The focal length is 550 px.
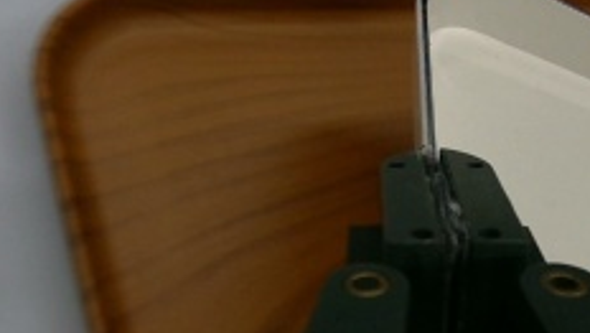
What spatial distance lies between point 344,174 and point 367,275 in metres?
0.11

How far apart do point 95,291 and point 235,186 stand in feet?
0.15

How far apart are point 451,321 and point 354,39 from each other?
14.3 cm

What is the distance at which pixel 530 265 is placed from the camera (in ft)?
0.23

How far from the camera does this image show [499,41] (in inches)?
7.49

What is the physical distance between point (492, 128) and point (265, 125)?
0.243ft

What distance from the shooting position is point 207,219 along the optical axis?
0.514ft

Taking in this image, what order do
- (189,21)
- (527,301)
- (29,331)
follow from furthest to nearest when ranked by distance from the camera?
(189,21)
(29,331)
(527,301)

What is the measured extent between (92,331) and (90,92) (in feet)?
0.21

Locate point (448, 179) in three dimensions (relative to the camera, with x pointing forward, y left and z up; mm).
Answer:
(95, -27, -2)

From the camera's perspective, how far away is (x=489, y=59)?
7.39 inches

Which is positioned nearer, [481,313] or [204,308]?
[481,313]

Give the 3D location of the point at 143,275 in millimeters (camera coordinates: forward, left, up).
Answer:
(145, 37, -27)

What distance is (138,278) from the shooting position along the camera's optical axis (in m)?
0.14

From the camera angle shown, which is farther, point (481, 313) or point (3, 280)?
point (3, 280)

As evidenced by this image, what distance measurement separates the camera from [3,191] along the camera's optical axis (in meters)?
0.14

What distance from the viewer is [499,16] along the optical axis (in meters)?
0.18

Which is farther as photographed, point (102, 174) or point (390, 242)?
point (102, 174)

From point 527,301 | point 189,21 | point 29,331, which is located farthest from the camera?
point 189,21

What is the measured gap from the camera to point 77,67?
0.16m

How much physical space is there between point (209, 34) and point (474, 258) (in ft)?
0.43

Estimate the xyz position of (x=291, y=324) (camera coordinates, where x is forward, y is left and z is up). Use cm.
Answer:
(15.2, 0.1, -4.3)

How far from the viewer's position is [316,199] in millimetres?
170
